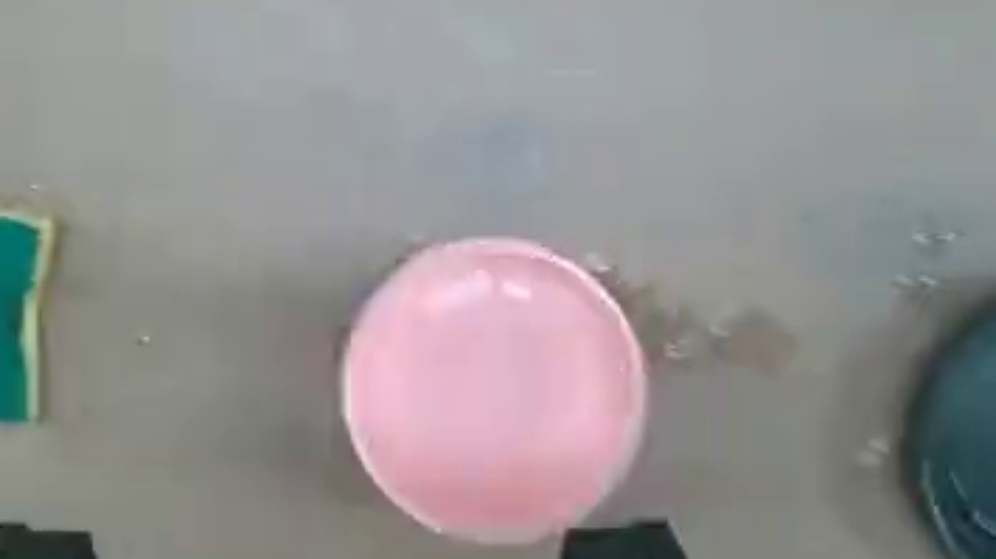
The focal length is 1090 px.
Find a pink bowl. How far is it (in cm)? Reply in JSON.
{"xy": [492, 380], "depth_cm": 52.7}
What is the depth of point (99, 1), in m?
0.535
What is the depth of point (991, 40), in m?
0.527
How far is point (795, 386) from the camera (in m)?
0.537
